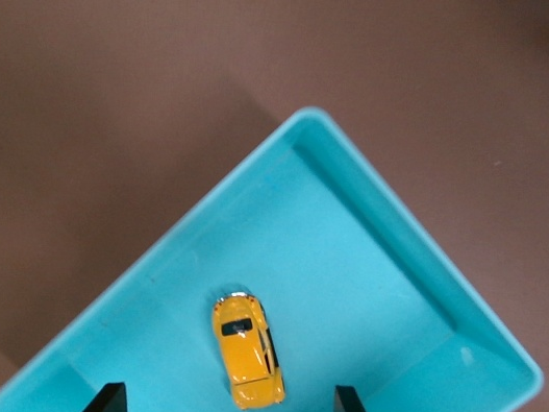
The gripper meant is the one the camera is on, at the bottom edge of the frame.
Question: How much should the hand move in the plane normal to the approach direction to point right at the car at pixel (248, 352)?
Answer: right by 3 mm; down by 43 mm

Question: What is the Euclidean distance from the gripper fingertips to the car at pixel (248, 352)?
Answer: 174 mm

